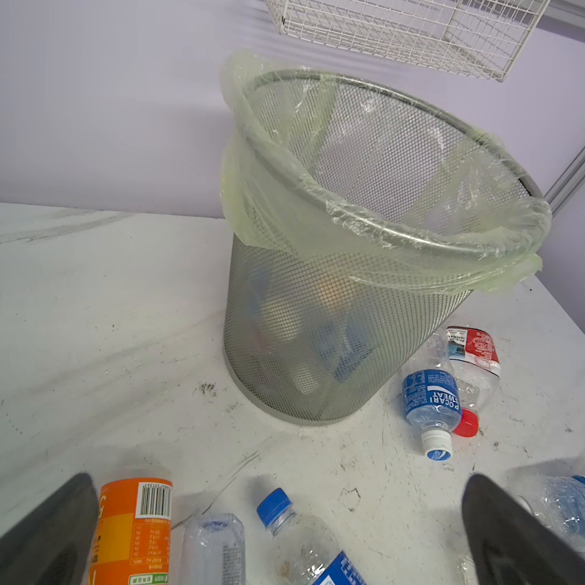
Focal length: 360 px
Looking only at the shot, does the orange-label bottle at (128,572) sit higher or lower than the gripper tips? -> lower
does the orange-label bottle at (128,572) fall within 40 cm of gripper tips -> yes
